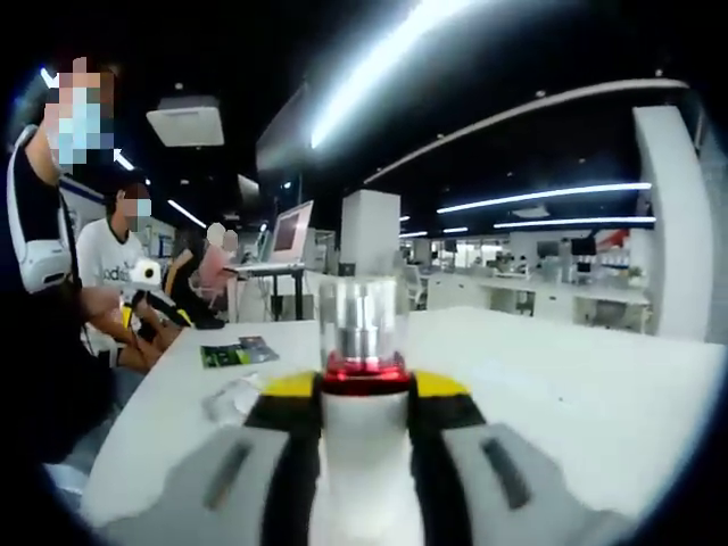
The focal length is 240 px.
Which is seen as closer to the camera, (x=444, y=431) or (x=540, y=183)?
(x=444, y=431)

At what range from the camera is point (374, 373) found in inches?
3.57

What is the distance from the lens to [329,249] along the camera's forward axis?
573.8cm

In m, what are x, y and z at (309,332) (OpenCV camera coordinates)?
(-0.148, 0.176, 0.650)

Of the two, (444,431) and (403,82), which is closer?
(444,431)

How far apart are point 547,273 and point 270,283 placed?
469.4cm

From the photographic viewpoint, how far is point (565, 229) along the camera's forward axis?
349.6 centimetres

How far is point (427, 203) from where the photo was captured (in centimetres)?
553.6

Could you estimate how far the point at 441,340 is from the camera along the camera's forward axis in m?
0.59

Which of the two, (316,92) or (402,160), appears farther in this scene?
(402,160)

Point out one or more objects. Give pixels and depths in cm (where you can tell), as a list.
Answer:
- booklet (239, 354): 43.6 cm
- white bottle (362, 324): 9.5 cm
- clear wrapper (233, 398)
- white table (569, 398)

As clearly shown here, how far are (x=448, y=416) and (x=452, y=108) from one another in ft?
10.11

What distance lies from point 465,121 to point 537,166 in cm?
183.3

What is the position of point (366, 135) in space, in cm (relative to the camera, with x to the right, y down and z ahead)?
(6.3, -194.1, 307.4)

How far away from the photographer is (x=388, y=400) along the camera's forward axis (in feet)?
0.29

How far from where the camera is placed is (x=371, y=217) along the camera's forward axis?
5175mm

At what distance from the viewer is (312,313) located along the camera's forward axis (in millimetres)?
2249

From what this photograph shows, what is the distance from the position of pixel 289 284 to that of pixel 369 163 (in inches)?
112.12
